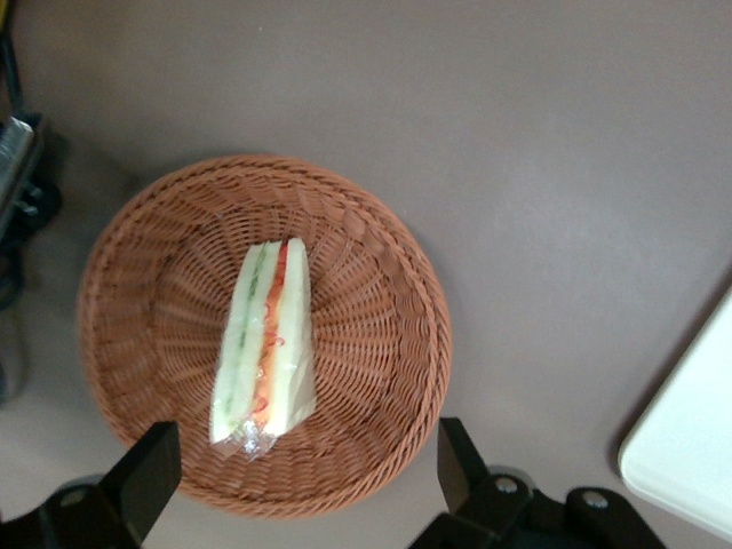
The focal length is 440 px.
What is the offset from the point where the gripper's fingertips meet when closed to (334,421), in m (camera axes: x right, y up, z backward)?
(-0.019, -0.073, -0.230)

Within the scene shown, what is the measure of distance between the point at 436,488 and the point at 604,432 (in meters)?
0.159

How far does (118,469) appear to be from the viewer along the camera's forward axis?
114 mm

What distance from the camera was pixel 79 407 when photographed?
423 millimetres

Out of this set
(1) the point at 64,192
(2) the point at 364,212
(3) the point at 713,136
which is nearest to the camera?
(2) the point at 364,212

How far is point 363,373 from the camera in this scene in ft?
1.252

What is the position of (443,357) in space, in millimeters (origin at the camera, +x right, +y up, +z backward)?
(55, -57, -329)

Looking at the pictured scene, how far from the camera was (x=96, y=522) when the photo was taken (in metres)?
0.091

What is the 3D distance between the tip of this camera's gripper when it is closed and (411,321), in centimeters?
19.5

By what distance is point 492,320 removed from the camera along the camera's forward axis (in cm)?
37.8

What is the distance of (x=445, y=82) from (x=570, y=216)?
14.6 cm

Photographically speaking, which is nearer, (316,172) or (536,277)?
(316,172)

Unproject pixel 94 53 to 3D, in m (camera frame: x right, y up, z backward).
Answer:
(-0.223, 0.184, -0.357)

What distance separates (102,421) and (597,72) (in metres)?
0.529

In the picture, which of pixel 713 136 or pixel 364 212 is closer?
pixel 364 212

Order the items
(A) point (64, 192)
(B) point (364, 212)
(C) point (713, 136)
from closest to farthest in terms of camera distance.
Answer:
(B) point (364, 212) → (C) point (713, 136) → (A) point (64, 192)

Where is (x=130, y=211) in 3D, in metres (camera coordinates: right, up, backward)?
(-0.174, 0.051, -0.322)

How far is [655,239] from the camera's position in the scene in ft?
1.167

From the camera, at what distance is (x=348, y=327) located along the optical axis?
0.371 meters

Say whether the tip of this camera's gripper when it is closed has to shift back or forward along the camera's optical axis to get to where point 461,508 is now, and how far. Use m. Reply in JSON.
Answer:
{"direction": "back", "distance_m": 0.066}

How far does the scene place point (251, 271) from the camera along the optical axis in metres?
0.333

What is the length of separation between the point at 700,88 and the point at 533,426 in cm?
29.9

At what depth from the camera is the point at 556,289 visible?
36.9cm

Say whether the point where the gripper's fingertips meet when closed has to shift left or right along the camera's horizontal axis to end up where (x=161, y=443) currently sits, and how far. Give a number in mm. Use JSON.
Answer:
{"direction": "left", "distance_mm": 49}

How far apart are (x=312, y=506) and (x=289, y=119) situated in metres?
0.316

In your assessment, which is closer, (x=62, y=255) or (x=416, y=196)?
(x=416, y=196)

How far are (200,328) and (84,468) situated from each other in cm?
20.4
